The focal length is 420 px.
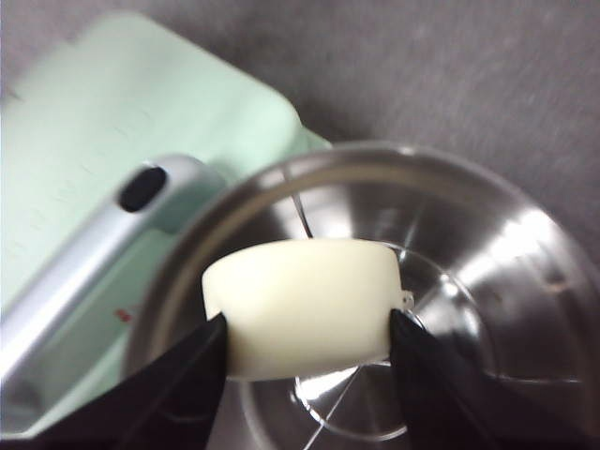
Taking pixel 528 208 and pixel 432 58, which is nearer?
pixel 528 208

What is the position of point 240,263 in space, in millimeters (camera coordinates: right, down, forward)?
(-17, 10, 108)

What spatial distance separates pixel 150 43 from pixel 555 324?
25.4cm

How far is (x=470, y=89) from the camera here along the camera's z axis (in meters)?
0.32

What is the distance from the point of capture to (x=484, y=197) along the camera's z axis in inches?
5.68

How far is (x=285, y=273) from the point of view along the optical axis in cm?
10.3

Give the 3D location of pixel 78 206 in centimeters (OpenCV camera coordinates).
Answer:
(-12.0, -0.9, 22.2)

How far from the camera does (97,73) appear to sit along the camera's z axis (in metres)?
0.25

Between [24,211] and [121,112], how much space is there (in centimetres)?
7.3

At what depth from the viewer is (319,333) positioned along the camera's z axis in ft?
0.33

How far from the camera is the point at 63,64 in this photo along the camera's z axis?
0.26 metres

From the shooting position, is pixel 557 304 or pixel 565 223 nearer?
pixel 557 304

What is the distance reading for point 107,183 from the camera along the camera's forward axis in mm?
225

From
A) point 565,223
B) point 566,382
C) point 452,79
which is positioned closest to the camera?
point 566,382

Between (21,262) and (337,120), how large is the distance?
224mm

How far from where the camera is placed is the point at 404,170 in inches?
6.03

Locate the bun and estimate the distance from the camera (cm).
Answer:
[305,305], 10.1 cm

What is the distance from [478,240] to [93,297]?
0.537ft
